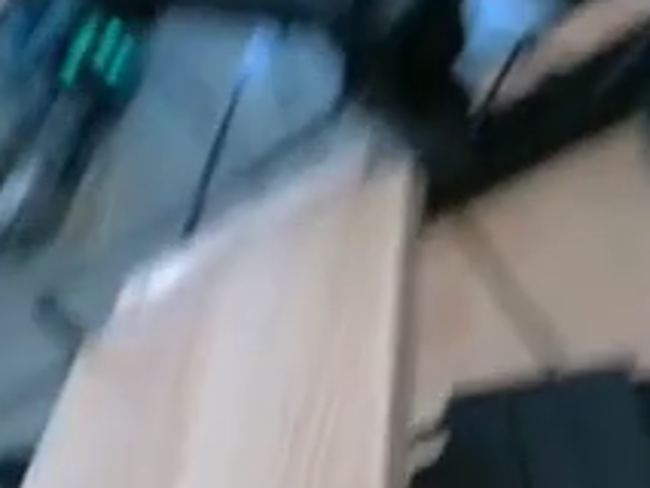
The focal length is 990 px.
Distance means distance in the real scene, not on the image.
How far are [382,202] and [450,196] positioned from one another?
0.281 metres

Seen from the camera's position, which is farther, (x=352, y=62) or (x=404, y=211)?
(x=352, y=62)

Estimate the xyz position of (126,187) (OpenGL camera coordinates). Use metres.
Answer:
(-0.832, 0.233, -4.113)

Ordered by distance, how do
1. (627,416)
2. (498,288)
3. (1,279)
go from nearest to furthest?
(627,416) → (498,288) → (1,279)

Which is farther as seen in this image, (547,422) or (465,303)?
(465,303)

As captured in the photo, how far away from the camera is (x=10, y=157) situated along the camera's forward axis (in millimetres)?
4843

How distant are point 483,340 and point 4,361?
3.276 metres

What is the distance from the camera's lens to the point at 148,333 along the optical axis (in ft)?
1.525

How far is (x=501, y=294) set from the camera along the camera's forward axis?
56.2 centimetres

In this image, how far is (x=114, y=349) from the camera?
475 mm

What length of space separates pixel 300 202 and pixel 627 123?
0.241 meters

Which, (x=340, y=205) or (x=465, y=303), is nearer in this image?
(x=340, y=205)

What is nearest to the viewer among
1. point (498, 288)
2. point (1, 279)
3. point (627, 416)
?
point (627, 416)

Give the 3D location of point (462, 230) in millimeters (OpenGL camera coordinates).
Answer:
(83, 7, -637)

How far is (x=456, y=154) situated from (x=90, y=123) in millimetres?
4550

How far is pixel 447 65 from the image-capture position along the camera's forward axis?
635 mm

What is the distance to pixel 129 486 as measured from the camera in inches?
14.37

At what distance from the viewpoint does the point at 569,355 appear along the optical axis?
0.493 meters

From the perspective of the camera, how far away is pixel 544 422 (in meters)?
0.378

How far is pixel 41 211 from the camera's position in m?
4.621

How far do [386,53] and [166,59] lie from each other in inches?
182.56

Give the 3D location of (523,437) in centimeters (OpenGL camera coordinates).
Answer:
(7.4, -7.3, -37.7)

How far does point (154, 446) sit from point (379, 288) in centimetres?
10.8
